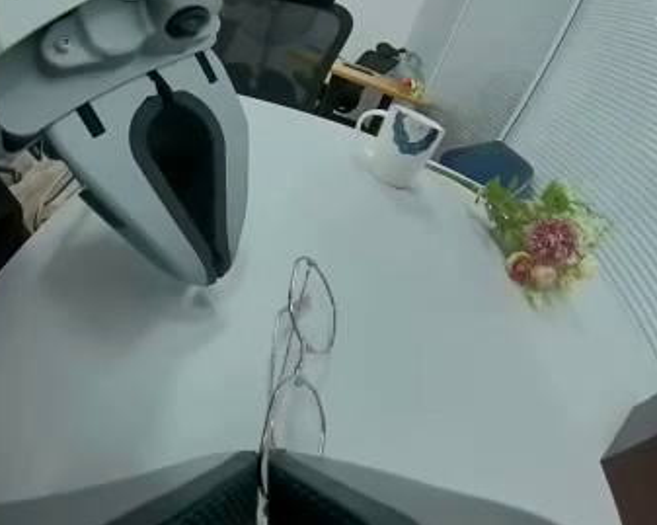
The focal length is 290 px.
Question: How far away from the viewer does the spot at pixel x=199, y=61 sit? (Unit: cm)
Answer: 12.2 cm

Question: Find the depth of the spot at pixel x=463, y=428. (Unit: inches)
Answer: 6.8 in

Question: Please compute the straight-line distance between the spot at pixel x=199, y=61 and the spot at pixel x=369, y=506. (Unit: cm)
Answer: 18.2 cm

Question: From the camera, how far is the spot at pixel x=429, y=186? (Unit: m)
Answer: 0.485 m

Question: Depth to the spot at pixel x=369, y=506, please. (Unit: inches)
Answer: 2.2 in

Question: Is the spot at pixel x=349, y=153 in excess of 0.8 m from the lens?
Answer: no

